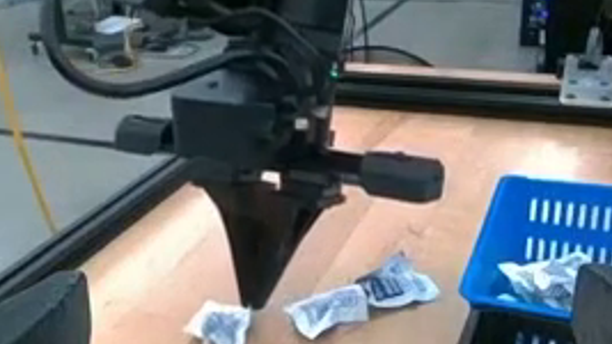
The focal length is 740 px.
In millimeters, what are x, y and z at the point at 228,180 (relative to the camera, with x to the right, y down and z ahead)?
(-42, 4, 396)

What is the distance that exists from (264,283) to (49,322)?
330 millimetres

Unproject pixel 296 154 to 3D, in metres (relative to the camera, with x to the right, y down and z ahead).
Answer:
(-0.006, -0.009, 0.396)

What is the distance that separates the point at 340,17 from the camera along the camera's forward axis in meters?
0.387

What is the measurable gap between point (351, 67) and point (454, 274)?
443mm

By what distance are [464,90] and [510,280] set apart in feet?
1.428

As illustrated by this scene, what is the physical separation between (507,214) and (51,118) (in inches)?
104.32

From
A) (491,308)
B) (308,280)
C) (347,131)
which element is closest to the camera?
(491,308)

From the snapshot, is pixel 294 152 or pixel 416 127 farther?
pixel 416 127

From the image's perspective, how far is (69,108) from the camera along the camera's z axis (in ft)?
9.603

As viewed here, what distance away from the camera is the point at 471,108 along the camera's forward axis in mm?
780

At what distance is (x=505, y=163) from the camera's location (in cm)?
65.0

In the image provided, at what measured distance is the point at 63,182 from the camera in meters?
2.305

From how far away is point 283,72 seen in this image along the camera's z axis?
0.353 metres

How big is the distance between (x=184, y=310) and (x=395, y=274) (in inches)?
5.33

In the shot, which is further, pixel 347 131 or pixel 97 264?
pixel 347 131

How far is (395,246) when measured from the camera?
20.52 inches

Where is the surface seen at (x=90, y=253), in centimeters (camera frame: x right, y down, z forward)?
(-15.5, 5.8, 52.3)

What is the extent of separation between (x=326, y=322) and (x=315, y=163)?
0.099 m

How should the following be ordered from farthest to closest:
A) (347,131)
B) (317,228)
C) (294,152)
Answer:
(347,131) > (317,228) > (294,152)

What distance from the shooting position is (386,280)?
1.554 feet

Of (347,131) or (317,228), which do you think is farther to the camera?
(347,131)

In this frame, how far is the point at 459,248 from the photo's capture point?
1.703ft
